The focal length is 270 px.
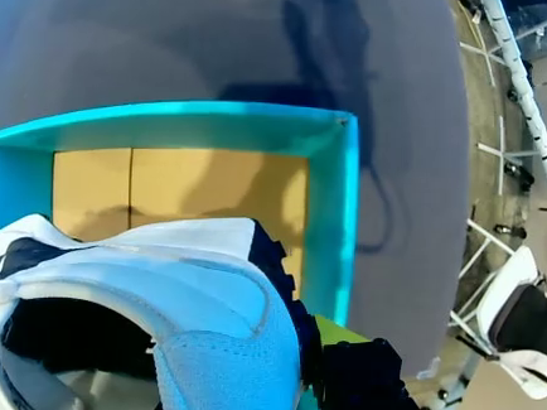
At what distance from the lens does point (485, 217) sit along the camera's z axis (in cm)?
112.2

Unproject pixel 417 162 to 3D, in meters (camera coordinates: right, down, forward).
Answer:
(0.183, -0.056, 0.302)

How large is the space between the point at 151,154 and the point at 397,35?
36.2cm

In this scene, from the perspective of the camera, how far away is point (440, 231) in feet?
1.015

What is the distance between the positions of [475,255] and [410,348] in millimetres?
1031

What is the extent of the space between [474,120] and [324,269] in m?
1.443

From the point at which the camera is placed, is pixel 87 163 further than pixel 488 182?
No

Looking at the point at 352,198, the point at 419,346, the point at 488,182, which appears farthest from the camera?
the point at 488,182

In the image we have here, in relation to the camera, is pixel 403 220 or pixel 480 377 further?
pixel 480 377

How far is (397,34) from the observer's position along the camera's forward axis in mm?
291

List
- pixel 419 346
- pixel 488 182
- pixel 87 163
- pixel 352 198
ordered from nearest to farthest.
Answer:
pixel 352 198 → pixel 87 163 → pixel 419 346 → pixel 488 182

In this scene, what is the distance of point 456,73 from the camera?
297mm

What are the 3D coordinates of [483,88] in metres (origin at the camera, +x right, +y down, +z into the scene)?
(1.183, -0.683, 1.063)

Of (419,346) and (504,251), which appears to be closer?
(419,346)

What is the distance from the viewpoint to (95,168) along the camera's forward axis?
283mm

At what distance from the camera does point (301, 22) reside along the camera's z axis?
11.32 inches

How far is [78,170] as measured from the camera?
28.2 centimetres

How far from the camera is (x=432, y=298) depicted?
31.6cm

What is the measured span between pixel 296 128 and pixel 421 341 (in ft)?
1.177

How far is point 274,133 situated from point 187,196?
0.452 ft

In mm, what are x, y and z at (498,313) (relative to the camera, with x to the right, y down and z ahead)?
(889, 426, 710)

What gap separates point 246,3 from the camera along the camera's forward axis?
0.283m

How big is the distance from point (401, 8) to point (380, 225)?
13.07 inches
